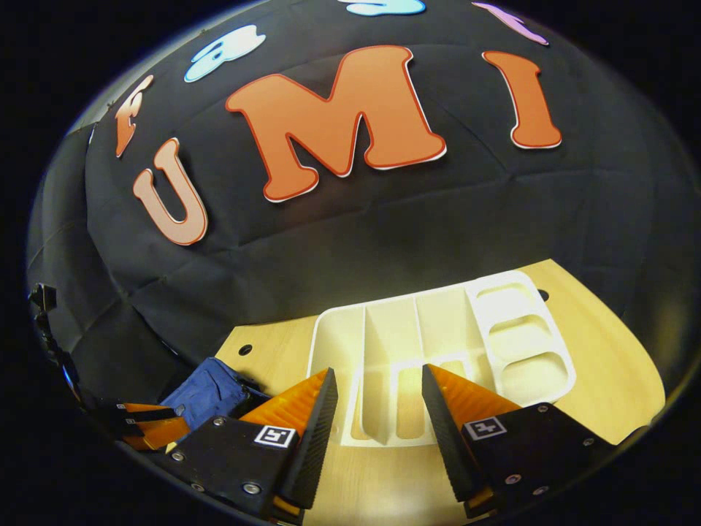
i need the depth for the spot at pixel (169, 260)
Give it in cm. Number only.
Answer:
55.5
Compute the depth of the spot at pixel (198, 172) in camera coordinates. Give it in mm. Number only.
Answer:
398
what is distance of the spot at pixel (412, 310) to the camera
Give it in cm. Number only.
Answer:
34.0
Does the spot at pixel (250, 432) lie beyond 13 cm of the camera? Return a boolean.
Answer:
false
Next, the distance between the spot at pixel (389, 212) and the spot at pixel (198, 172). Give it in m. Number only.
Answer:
0.431
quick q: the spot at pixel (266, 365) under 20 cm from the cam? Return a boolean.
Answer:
false
